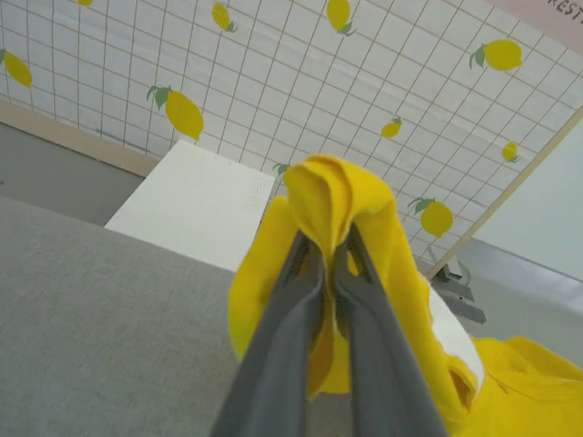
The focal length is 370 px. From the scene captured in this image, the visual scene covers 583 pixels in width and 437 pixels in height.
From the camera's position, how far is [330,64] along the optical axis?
0.631 meters

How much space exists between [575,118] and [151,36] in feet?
2.603

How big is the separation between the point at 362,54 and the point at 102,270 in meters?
0.536

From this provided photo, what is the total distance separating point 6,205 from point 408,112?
2.009 feet

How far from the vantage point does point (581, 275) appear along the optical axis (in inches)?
44.06

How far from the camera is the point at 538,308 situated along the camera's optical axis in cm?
106.4

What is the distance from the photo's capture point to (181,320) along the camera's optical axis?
268 millimetres

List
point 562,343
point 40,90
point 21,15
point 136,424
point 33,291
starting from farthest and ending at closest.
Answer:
point 562,343, point 40,90, point 21,15, point 33,291, point 136,424

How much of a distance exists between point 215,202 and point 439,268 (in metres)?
0.587

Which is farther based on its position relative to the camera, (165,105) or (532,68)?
(165,105)

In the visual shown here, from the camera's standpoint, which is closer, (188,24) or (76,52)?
(188,24)

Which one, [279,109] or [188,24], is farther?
[279,109]

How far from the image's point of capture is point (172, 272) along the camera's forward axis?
0.985 ft

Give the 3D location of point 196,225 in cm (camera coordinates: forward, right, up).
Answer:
(63.6, -16.2, -1.2)

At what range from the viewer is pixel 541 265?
1.122 m

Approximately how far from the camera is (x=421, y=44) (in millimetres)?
589

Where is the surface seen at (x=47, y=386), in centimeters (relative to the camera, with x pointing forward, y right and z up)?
(20.9, -13.6, -9.4)

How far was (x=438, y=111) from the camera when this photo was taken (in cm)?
65.6

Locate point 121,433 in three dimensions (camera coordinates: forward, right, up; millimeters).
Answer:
(204, -92, -117)

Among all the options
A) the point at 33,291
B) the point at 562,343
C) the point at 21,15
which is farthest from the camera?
the point at 562,343

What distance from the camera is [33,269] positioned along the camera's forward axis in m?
0.262

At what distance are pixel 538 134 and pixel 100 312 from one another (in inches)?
29.85

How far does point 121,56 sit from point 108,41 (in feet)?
0.098
